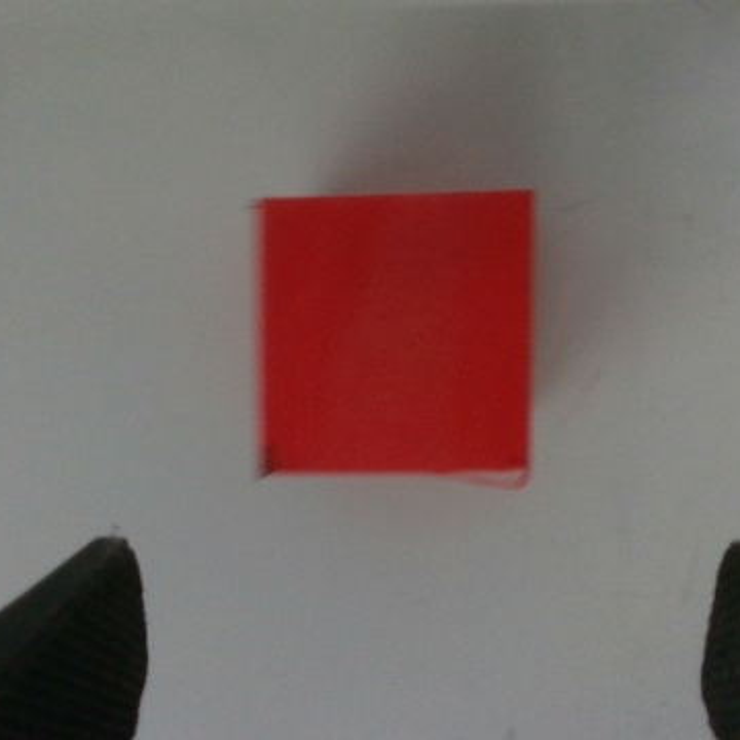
Prompt: Set the gripper width for the red cube at (395, 270): how wide is it?
Response: 4.8 cm.

Prompt: Tell me how far into the scene the red cube at (395, 270) sits, measured from the camera.
Response: 16.7 cm.

